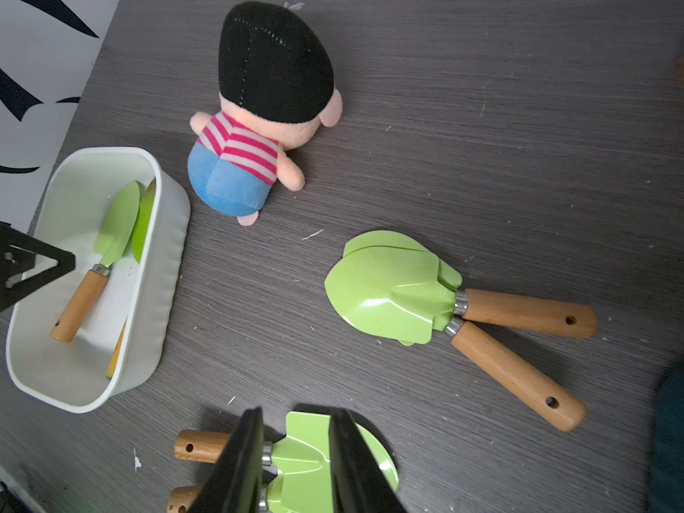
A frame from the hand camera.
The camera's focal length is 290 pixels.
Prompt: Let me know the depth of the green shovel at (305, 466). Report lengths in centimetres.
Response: 24.3 centimetres

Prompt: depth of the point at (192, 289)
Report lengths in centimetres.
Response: 30.2 centimetres

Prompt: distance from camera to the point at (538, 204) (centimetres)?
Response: 26.2 centimetres

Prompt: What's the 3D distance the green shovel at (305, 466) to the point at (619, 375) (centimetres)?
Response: 24.2 centimetres

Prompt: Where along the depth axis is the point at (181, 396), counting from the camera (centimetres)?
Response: 28.0 centimetres

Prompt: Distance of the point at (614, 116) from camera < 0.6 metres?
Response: yep

